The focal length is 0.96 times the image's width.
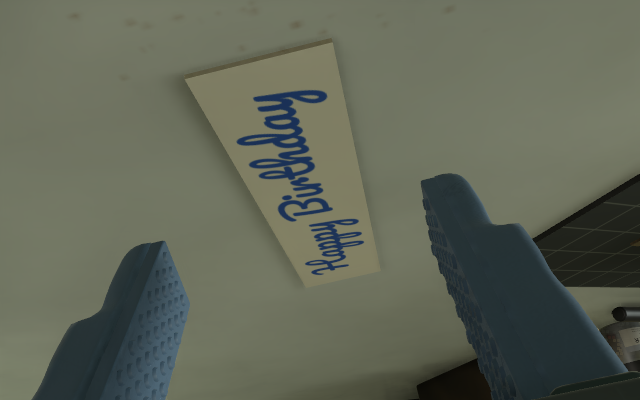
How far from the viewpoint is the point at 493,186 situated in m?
0.256

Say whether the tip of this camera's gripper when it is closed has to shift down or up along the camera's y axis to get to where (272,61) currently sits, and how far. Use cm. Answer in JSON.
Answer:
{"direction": "up", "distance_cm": 4.7}

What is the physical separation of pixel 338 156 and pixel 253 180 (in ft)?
0.101

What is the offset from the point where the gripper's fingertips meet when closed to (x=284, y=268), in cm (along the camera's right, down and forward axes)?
(-1.2, 2.2, 14.4)

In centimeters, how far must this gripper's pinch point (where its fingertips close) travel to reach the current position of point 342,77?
5.2

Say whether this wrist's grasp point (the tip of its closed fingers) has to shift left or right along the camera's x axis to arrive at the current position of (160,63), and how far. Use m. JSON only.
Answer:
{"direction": "left", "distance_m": 0.036}

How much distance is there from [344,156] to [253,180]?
0.108 feet

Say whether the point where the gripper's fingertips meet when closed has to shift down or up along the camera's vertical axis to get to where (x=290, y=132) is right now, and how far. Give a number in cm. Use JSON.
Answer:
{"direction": "up", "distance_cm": 3.2}

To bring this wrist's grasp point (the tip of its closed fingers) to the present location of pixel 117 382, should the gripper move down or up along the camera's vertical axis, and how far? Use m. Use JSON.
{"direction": "down", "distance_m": 0.021}

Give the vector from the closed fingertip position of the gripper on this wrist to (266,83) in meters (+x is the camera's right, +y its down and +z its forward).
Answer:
(-0.010, -0.043, 0.017)

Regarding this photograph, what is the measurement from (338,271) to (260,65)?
0.165 meters

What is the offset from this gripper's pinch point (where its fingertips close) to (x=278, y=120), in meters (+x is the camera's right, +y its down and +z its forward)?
(-0.008, -0.035, 0.033)

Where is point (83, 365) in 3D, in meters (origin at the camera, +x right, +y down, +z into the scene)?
(-0.042, 0.029, 0.109)

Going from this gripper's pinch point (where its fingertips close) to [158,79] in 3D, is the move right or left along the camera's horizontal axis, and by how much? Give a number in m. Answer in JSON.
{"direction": "left", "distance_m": 0.038}

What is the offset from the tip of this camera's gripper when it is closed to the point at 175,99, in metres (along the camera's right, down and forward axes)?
(-0.035, -0.039, 0.018)

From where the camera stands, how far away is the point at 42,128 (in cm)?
17.1

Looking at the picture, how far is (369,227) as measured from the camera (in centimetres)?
26.7

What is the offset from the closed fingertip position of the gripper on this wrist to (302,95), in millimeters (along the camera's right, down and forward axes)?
(0, -41, 24)

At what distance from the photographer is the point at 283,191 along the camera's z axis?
0.225 m

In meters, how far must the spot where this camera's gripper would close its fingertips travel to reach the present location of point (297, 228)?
0.103
